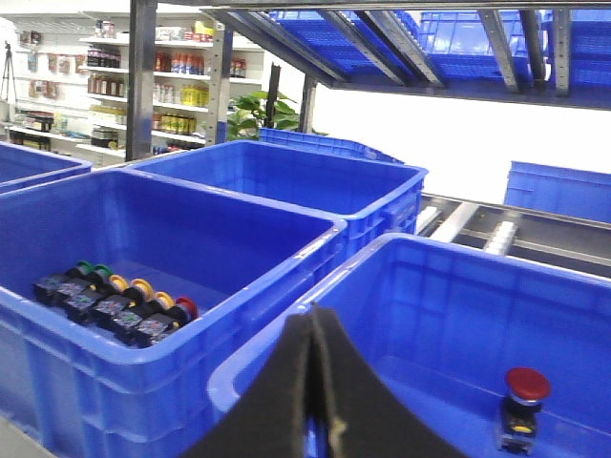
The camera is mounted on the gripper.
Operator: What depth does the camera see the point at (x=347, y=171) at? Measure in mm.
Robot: 803 millimetres
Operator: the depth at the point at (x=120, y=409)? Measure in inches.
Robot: 12.1 inches
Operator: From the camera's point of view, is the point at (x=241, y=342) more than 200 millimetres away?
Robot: yes
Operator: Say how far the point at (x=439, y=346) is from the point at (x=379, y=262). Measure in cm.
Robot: 11.7 centimetres
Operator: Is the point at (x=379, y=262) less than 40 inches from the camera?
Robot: yes
